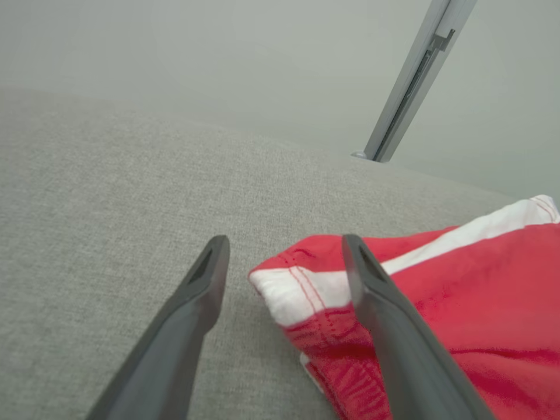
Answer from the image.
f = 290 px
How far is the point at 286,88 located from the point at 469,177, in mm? 465
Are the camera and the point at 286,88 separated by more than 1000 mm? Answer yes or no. no
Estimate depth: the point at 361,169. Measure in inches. 12.1
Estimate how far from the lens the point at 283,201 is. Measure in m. 0.214
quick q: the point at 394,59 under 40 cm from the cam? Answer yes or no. no
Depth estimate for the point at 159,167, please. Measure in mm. 219
